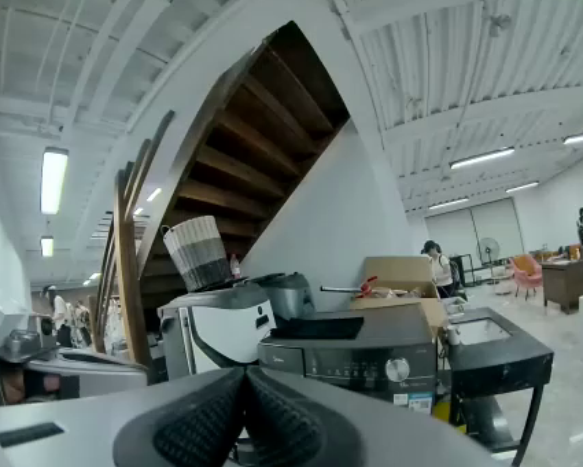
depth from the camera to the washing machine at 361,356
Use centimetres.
53 centimetres

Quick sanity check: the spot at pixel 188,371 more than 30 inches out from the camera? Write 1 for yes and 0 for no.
1

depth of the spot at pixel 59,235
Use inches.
95 inches

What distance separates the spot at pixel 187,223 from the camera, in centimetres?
116 centimetres

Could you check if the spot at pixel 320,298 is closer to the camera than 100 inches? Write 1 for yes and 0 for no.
1

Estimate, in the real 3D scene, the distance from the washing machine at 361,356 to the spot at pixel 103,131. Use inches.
93 inches

